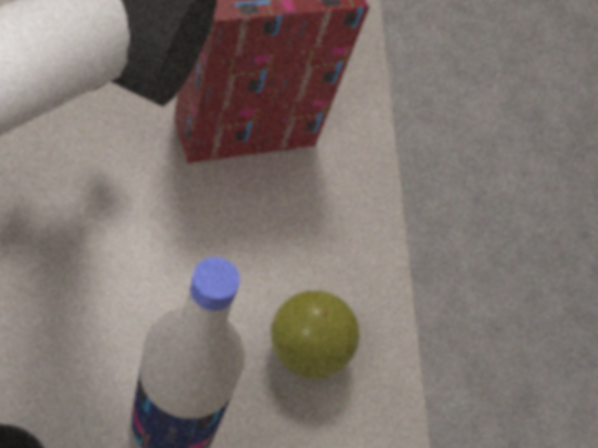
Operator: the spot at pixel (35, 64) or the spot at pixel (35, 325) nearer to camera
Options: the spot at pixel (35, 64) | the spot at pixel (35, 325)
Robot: the spot at pixel (35, 64)
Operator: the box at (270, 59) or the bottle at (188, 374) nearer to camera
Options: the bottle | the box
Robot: the bottle
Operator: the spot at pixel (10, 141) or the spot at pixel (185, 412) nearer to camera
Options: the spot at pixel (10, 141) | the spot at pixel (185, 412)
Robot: the spot at pixel (185, 412)
